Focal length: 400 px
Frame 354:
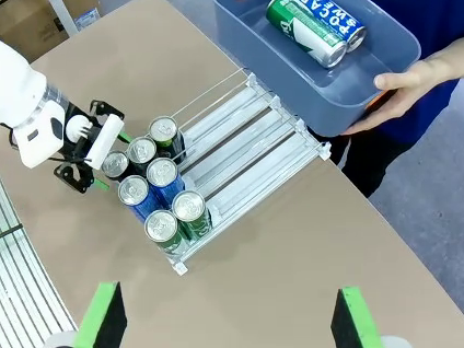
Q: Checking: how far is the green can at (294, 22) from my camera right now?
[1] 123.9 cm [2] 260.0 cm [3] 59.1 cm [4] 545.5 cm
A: [3]
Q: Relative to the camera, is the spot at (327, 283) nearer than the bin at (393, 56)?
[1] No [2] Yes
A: [1]
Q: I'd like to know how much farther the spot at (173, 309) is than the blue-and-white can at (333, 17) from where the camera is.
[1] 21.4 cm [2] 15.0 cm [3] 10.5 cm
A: [3]
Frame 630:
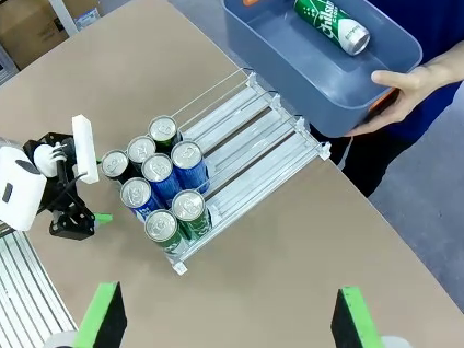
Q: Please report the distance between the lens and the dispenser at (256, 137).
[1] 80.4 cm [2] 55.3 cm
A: [1]
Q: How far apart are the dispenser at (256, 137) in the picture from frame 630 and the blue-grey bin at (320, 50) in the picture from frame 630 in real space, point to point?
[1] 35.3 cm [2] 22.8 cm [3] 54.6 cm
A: [2]
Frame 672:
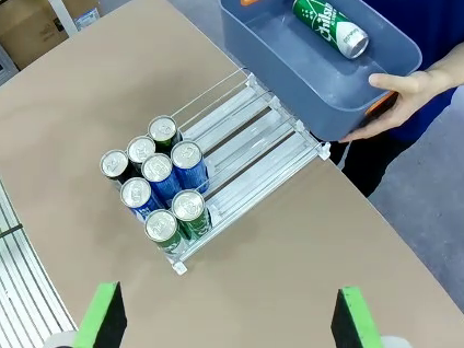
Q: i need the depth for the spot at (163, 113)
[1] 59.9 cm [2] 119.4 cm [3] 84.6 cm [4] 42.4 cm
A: [3]
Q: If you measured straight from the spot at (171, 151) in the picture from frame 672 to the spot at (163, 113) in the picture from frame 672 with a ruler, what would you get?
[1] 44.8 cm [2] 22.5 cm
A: [2]
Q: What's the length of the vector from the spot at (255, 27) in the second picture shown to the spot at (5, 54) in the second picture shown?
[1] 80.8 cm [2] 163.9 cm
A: [2]
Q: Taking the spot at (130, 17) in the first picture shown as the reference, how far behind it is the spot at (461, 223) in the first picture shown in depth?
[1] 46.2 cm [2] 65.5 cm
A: [2]
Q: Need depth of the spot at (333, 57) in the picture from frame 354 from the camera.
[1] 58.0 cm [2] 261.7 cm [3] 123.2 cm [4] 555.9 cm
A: [1]
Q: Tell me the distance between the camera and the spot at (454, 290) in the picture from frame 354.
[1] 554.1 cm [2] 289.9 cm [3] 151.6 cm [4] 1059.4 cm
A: [3]
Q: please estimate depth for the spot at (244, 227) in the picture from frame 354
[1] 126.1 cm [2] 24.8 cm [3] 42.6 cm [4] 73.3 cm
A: [4]
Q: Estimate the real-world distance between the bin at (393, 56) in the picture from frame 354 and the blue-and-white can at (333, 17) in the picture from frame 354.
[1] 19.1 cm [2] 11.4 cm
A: [2]
